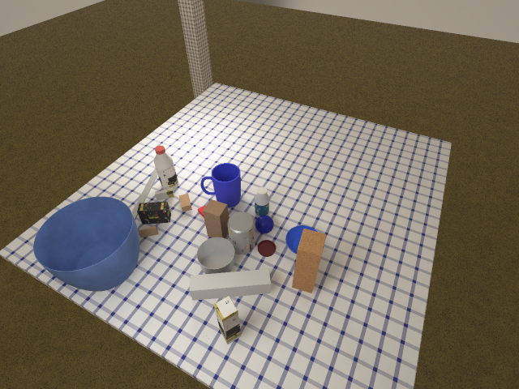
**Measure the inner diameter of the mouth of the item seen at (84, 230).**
22 centimetres

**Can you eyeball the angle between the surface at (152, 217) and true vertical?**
0°

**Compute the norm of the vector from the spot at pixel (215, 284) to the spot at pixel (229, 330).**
13 centimetres

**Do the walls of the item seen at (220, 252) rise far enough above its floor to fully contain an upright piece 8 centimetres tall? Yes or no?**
no

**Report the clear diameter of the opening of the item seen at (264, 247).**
5 centimetres

